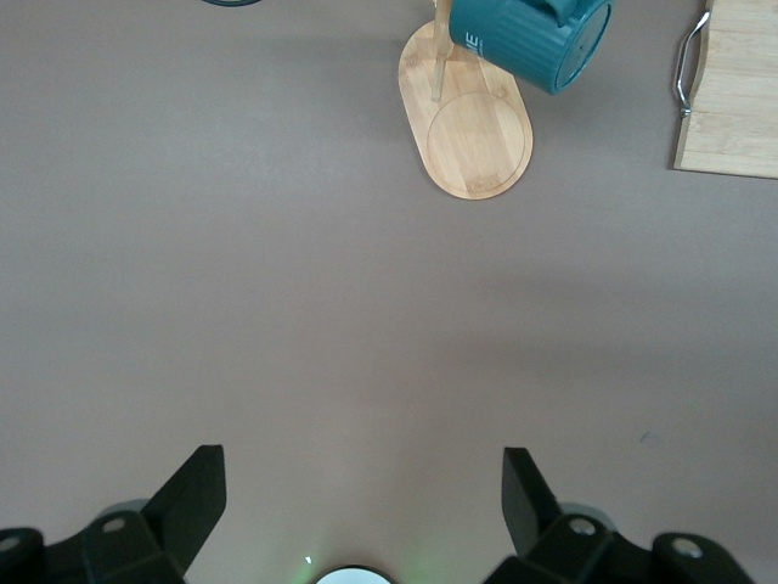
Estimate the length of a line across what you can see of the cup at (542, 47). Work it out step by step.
Physical size ≈ 10.5 cm
Endpoints: (462, 47), (597, 47)
Size in pixels = 597 - 462 = 135 px
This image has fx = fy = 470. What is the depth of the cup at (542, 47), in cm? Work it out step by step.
Depth = focal length * physical size / size in pixels = 470 * 10.5 / 135 = 36.6 cm
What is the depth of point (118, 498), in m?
0.70
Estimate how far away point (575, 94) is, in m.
0.57
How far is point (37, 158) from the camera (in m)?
0.61
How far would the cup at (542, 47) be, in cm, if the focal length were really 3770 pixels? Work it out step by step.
Depth = focal length * physical size / size in pixels = 3770 * 10.5 / 135 = 293.2 cm
